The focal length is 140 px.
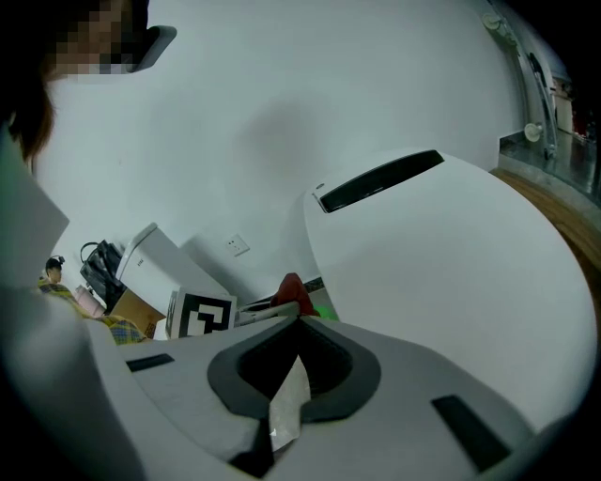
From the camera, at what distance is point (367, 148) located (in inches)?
15.19

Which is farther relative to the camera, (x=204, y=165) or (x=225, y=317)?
(x=204, y=165)

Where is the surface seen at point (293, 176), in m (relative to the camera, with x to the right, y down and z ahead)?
(-0.023, -0.213, 0.423)

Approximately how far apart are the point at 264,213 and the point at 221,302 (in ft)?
1.27

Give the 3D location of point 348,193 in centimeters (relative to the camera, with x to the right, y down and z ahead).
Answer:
(8.8, -9.2, 24.3)

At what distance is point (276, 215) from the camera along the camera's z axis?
1.616 ft

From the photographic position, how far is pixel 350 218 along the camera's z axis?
22.0 cm

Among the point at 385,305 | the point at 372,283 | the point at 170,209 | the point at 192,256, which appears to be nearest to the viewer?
the point at 385,305

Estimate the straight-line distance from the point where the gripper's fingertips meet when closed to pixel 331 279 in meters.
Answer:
0.08

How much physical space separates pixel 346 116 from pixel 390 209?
1.163 feet

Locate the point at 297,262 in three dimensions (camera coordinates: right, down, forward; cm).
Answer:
(-1.6, 8.4, 62.5)

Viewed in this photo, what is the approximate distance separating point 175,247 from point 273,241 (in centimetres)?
36.6

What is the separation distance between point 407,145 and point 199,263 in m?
0.98

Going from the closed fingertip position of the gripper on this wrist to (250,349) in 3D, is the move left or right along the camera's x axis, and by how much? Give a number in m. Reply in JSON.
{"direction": "left", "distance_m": 0.017}

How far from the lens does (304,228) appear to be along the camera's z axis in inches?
20.99

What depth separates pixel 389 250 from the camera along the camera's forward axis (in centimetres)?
16.2

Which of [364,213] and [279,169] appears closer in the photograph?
[364,213]

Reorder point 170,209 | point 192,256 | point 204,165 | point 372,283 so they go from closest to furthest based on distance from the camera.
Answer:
point 372,283 < point 204,165 < point 170,209 < point 192,256

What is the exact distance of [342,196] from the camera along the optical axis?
24.6 centimetres

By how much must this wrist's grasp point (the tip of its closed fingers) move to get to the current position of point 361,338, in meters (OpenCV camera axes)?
(0.041, 0.001, -0.038)

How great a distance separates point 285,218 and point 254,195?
0.435 ft

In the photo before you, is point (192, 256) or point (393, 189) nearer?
point (393, 189)

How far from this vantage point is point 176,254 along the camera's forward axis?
39.6 centimetres

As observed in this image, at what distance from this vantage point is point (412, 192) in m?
0.19

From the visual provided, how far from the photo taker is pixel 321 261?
0.647 ft

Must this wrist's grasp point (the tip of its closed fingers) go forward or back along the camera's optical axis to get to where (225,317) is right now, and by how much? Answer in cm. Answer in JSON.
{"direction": "forward", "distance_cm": 2.9}

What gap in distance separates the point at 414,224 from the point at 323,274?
0.476ft
